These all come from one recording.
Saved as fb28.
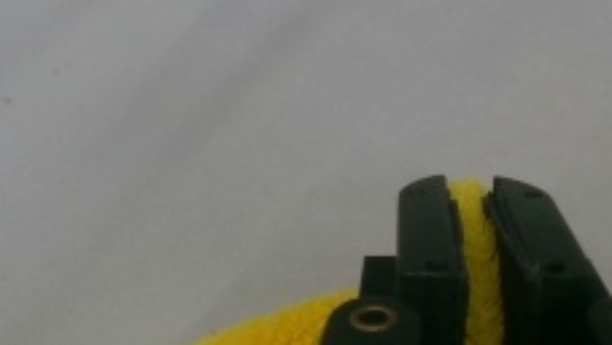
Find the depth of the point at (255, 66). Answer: ~18.2cm.
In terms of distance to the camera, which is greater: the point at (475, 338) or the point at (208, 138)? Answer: The point at (208, 138).
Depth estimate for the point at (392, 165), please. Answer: ~15.8cm.
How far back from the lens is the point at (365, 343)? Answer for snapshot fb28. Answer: ~6.6cm.
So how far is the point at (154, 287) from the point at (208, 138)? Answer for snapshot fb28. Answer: ~4.4cm.
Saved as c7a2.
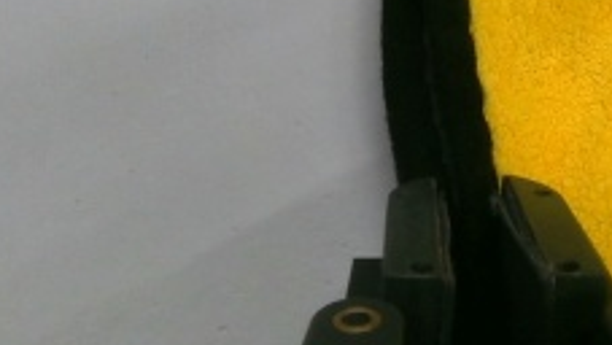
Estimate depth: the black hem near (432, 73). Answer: ~12.3cm.
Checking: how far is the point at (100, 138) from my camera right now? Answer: ~13.4cm.
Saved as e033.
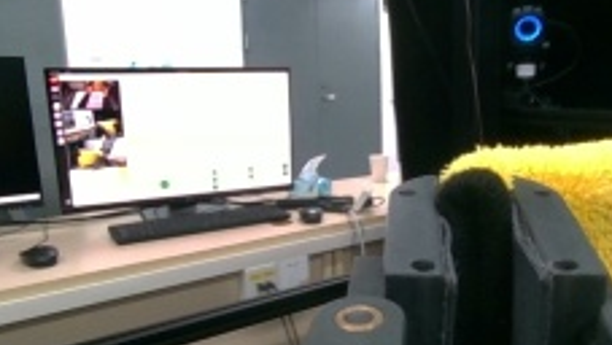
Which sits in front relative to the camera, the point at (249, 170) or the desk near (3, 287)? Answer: The desk near (3, 287).
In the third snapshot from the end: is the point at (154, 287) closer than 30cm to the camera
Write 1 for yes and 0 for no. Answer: 1
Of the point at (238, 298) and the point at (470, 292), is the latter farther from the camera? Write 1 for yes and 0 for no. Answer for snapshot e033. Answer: 0
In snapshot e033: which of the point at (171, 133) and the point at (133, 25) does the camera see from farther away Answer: The point at (133, 25).
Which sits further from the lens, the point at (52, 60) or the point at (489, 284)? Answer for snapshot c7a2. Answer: The point at (52, 60).
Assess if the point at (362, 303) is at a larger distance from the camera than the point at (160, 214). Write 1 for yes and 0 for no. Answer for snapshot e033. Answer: 0
